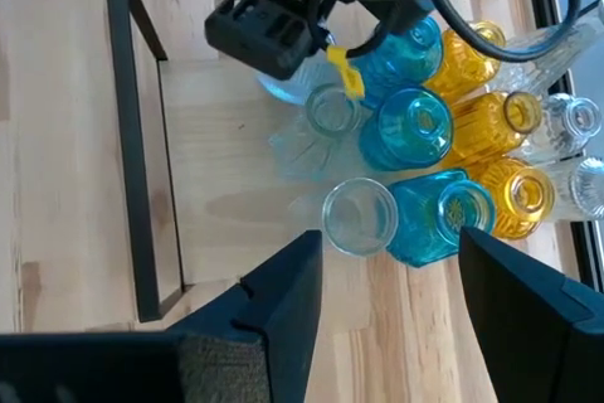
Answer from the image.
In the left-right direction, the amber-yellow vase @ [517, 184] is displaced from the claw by 12.2 centimeters to the right.
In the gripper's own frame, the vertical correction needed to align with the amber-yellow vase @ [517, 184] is 6.7 centimeters down.
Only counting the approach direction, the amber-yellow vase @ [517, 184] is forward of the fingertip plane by 21.2 centimeters.
